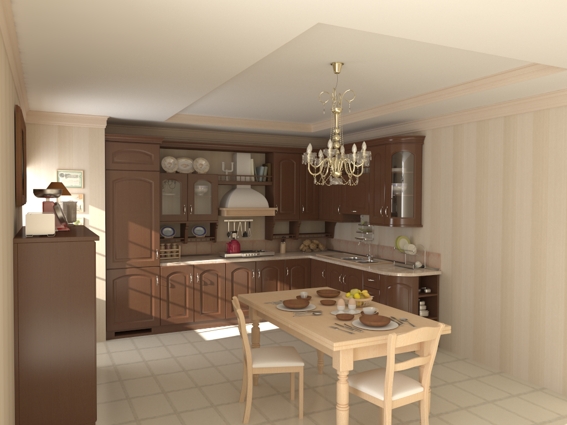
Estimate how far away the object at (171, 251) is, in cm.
621.9
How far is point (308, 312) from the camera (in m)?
3.573
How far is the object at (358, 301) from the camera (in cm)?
381.5
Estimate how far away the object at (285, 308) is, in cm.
372.8
